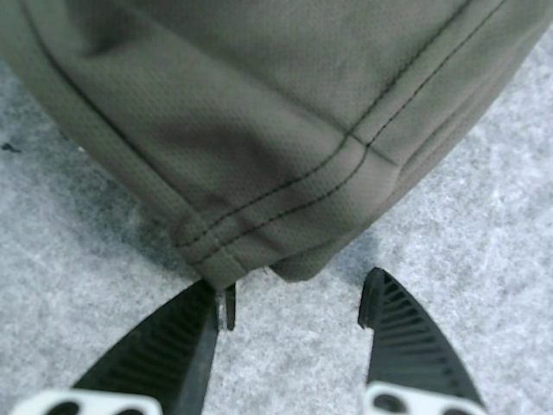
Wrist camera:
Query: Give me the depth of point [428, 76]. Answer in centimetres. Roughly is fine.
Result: 10
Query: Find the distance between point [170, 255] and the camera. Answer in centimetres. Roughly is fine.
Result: 12
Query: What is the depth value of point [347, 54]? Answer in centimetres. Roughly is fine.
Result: 10
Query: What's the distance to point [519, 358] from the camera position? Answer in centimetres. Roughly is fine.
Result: 13
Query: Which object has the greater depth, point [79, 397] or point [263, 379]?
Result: point [263, 379]
